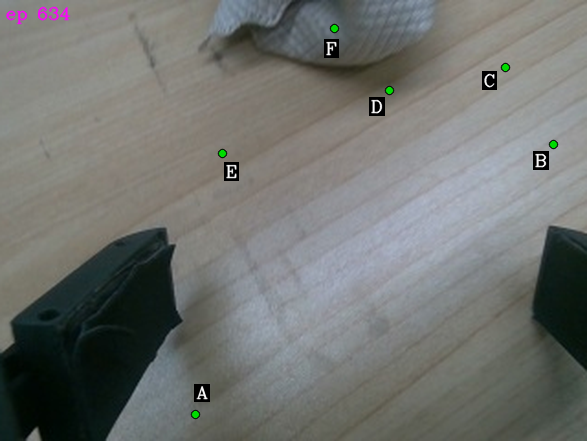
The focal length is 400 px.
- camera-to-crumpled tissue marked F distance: 12 cm.
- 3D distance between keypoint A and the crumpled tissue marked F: 12 cm.
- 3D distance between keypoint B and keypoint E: 10 cm.
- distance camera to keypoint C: 12 cm.
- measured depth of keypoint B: 11 cm.
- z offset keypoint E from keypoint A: 3 cm.
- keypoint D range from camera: 13 cm.
